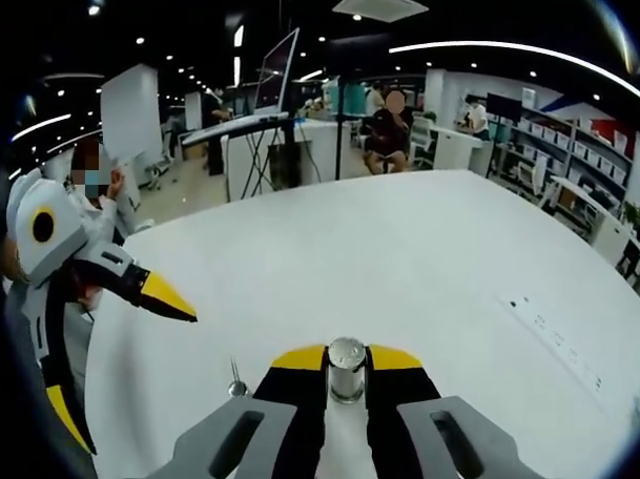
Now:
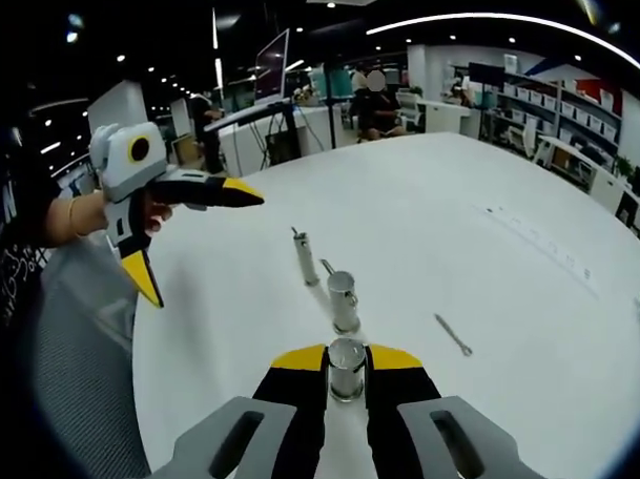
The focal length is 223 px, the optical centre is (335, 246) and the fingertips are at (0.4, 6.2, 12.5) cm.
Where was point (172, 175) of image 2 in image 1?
[93, 252]
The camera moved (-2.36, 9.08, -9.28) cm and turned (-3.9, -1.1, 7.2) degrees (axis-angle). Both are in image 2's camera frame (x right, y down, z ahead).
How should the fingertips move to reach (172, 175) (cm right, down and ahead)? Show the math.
In image 1: (93, 252)
Lens distortion: too large to triangulate
Depth ≈ 18.9 cm
Right of the camera ≈ -18.2 cm
Down from the camera ≈ -7.9 cm
From the fingertips = (right, down, depth) - fingertips = (-18.2, -7.9, 18.9) - (0.4, 6.2, 12.5) = (-18.6, -14.1, 6.4) cm
Between the fingers? no
